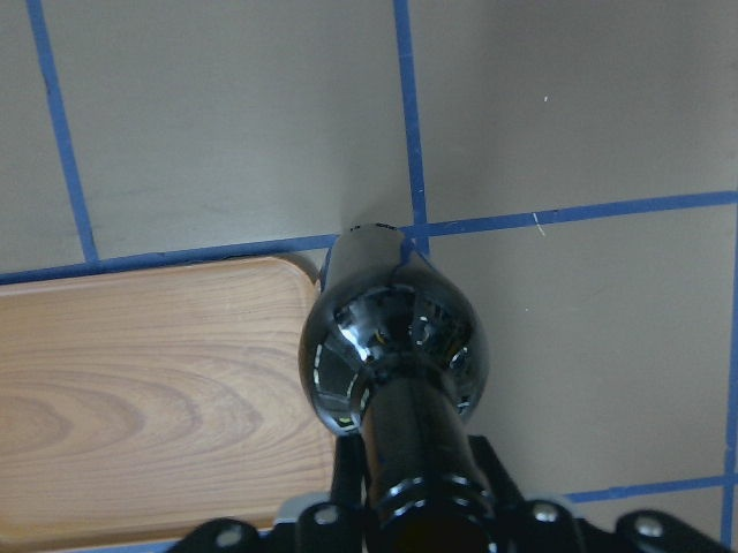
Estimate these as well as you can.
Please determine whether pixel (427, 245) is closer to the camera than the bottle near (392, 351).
No
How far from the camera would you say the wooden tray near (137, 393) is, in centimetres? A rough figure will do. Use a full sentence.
Seen from the camera, the wooden tray near (137, 393) lies at a depth of 41 centimetres.
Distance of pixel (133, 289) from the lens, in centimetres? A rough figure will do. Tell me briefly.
The range from the camera to pixel (133, 289) is 39 centimetres.
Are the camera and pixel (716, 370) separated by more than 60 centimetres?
No
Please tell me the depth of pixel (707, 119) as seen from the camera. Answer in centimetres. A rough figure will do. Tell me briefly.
The range from the camera to pixel (707, 119) is 38 centimetres.
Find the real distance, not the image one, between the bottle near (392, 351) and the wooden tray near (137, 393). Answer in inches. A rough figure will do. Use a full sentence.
The vector from the bottle near (392, 351) to the wooden tray near (137, 393) has a length of 12 inches.
